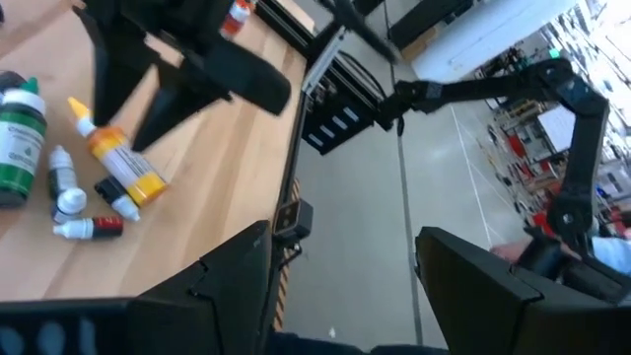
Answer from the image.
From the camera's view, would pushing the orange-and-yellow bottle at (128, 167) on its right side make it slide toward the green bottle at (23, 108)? yes
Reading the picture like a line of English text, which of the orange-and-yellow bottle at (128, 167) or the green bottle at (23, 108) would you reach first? the green bottle
